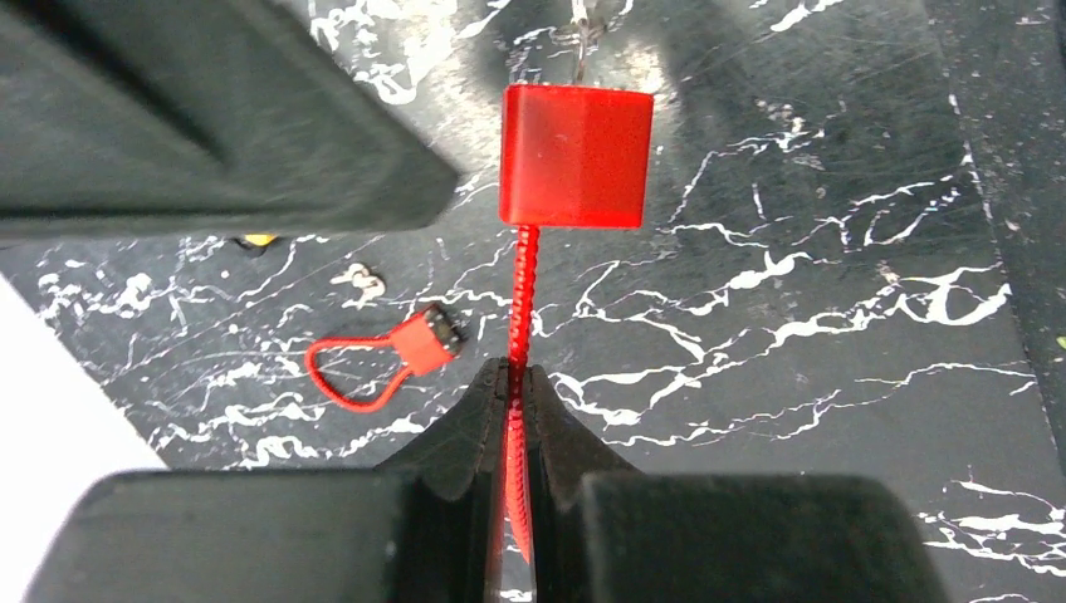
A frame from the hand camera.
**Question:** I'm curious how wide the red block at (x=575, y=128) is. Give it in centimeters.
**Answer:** roughly 3.2 centimeters

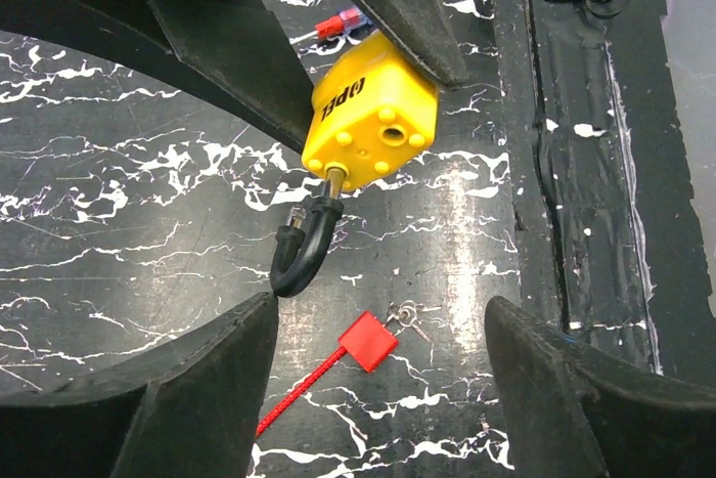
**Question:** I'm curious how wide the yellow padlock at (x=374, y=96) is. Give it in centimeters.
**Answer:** roughly 4.6 centimeters

